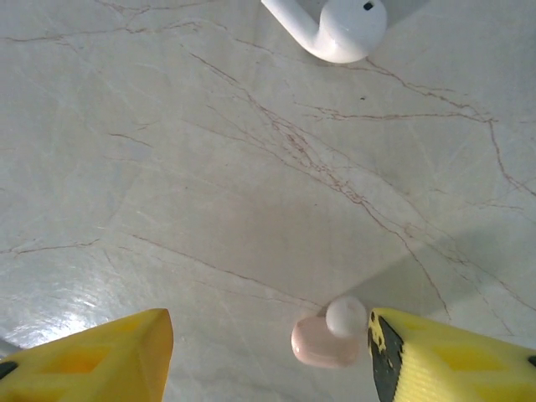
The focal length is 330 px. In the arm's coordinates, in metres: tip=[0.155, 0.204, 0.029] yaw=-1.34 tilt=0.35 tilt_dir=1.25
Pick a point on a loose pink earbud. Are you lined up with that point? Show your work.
Loose pink earbud: at (325, 339)
Where the gripper would land: (288, 287)
Gap right in the picture ≈ 0.014 m
Gap up in the picture ≈ -0.016 m
Picture right, in the arm's axes = (cos(yaw), sin(yaw)) = (cos(-1.34), sin(-1.34)) = (0.229, -0.973)
Picture up, in the arm's axes = (-sin(yaw), cos(yaw)) = (0.973, 0.229)
Move = gap right * picture right + gap up * picture up = 0.014 * (0.229, -0.973) + (-0.016) * (0.973, 0.229) = (-0.012, -0.017) m
New position = tip + move = (0.155, 0.204) + (-0.012, -0.017) = (0.143, 0.187) m
Length of the move = sqrt((-0.012)^2 + (-0.017)^2) = 0.021 m
Lined up (within 0.02 m)? 0.021 >= 0.02, so no
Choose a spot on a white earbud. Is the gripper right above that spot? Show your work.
White earbud: at (335, 25)
Where the gripper would land: (288, 287)
Gap right in the picture ≈ 0.014 m
Gap up in the picture ≈ 0.078 m
Picture right, in the arm's axes = (cos(yaw), sin(yaw)) = (cos(-1.34), sin(-1.34)) = (0.229, -0.973)
Picture up, in the arm's axes = (-sin(yaw), cos(yaw)) = (0.973, 0.229)
Move = gap right * picture right + gap up * picture up = 0.014 * (0.229, -0.973) + 0.078 * (0.973, 0.229) = (0.079, 0.004) m
New position = tip + move = (0.155, 0.204) + (0.079, 0.004) = (0.234, 0.208) m
Length of the move = sqrt(0.079^2 + 0.004^2) = 0.079 m
Lined up (within 0.02 m)? 0.079 >= 0.02, so no
